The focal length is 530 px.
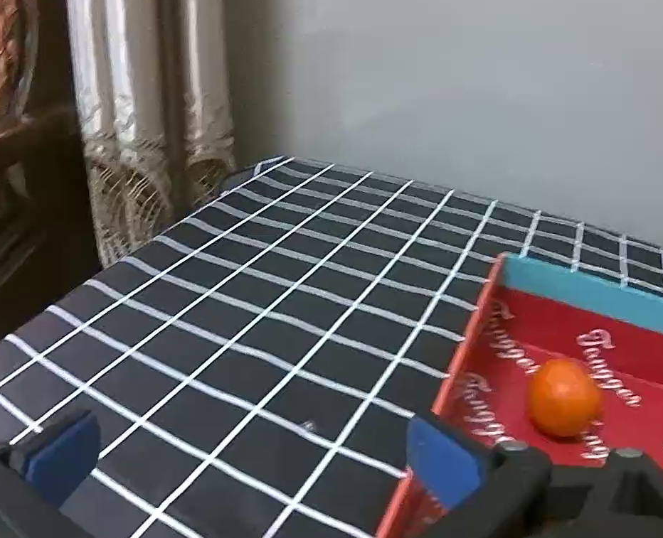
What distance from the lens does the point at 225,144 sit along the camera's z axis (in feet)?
1.992

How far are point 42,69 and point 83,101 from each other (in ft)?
0.405

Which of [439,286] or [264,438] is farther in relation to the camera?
[439,286]

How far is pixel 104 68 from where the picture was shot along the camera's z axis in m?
0.515

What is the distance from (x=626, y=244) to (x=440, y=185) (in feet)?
0.699

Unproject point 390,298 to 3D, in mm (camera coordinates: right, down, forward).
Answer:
(41, 20, 361)

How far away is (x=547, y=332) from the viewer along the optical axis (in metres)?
0.307

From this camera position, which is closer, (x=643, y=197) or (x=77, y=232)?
(x=643, y=197)

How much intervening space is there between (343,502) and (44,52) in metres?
0.648

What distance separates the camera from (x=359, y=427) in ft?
0.846

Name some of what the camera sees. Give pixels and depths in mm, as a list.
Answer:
- checked tabletop (239, 307): 345 mm

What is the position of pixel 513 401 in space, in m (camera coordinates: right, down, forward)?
(0.102, 0.072, 0.275)

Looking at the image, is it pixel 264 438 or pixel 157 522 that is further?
pixel 264 438

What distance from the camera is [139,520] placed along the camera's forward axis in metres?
0.199

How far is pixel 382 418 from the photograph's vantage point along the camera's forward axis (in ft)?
0.865

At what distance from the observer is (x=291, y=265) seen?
396mm

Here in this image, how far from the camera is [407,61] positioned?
53.0 centimetres

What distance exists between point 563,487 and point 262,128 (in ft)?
2.010
